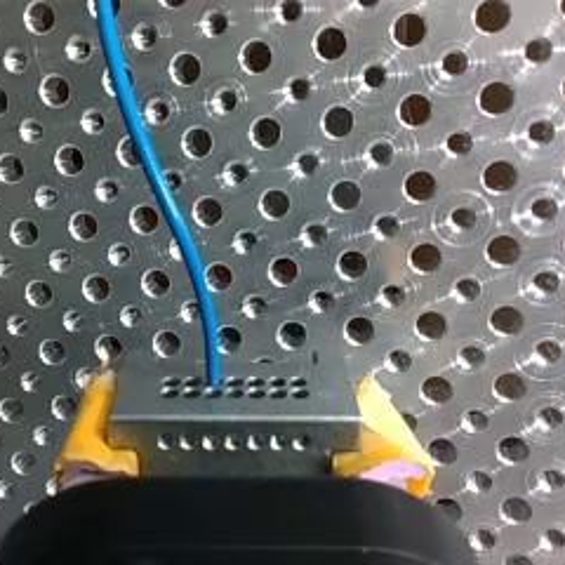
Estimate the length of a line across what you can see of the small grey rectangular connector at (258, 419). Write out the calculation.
Real size ≈ 4.3 cm
Edge pixels: (112, 414), (361, 423)
Apparent size = √((361 − 112)² + (423 − 414)²) = 249 px
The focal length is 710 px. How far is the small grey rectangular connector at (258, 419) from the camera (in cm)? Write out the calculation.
Distance = focal length × real size ÷ apparent size = 710 × 4.3 ÷ 249 = 12.3 cm
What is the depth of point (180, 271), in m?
0.21
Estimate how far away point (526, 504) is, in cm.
21.5
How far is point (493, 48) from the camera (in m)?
0.18
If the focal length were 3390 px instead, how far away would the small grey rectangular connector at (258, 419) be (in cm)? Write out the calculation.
Distance = focal length × real size ÷ apparent size = 3390 × 4.3 ÷ 249 = 58.5 cm
